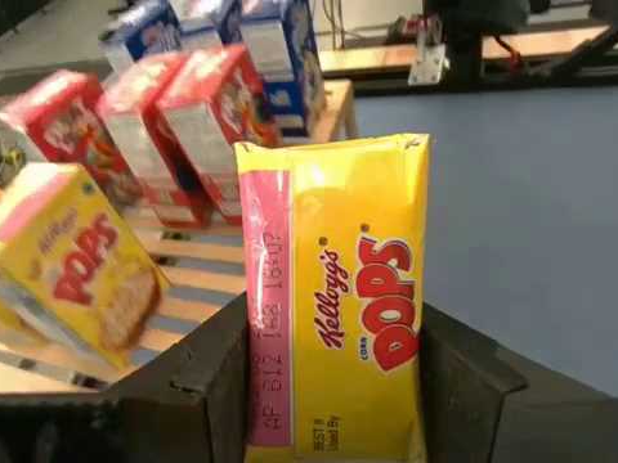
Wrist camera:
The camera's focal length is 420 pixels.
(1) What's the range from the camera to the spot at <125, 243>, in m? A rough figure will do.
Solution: 0.28
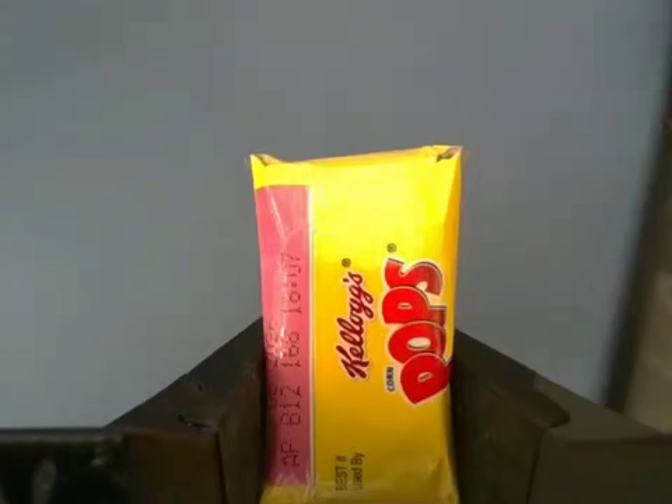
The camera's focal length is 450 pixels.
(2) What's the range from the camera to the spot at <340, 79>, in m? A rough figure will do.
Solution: 0.25
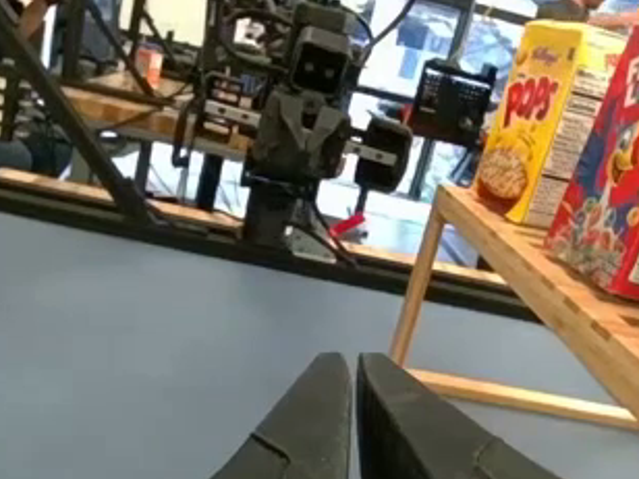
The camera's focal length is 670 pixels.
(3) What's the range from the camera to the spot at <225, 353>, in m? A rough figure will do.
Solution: 0.47
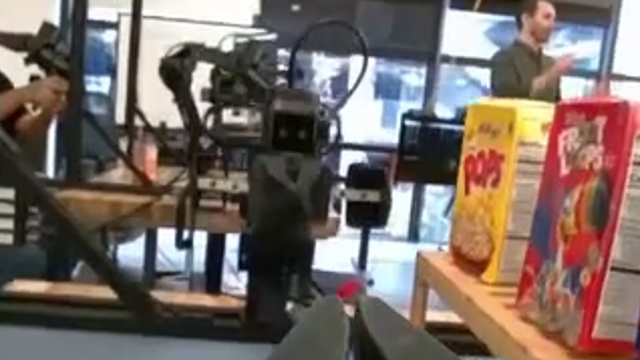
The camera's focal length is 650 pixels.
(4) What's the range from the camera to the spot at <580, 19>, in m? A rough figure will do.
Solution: 4.35
